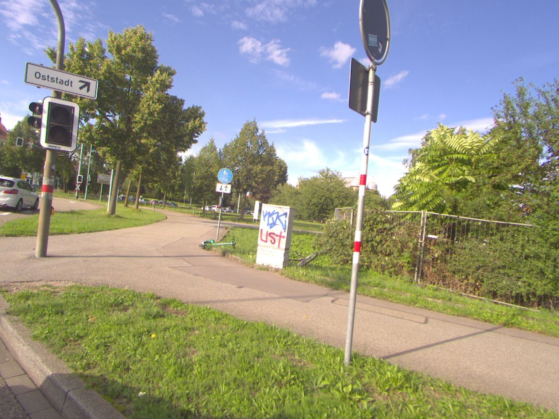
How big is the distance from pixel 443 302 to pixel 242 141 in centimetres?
2460

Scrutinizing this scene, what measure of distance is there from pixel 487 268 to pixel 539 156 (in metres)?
2.63

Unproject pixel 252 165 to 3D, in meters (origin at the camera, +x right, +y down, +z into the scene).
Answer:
(-2.35, -3.61, 29.58)

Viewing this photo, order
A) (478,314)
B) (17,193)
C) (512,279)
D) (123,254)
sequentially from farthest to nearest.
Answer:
1. (17,193)
2. (512,279)
3. (123,254)
4. (478,314)

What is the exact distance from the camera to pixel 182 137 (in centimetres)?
1791

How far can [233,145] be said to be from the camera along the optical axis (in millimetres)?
29881

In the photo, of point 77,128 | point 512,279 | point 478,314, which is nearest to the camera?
point 478,314

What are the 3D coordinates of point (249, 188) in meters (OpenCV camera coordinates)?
(-2.65, -1.77, 30.37)

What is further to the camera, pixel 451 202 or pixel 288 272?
pixel 451 202

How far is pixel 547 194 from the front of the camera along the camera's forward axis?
764 centimetres

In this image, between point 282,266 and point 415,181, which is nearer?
point 282,266

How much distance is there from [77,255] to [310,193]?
54.1 meters

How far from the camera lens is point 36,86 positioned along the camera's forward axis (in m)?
6.81

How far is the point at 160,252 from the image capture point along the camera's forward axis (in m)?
9.31

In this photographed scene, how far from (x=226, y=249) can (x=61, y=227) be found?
5866 millimetres

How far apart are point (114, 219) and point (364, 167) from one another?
17.1 m

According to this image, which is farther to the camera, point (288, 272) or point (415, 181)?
point (415, 181)

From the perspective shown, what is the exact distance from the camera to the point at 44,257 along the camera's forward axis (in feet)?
23.5

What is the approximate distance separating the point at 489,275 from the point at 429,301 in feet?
8.62

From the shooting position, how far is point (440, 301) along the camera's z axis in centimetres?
657

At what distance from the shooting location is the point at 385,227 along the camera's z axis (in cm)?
1001

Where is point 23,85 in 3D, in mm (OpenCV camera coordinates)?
(-4951, -2310, 6698)

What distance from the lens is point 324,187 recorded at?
200 feet
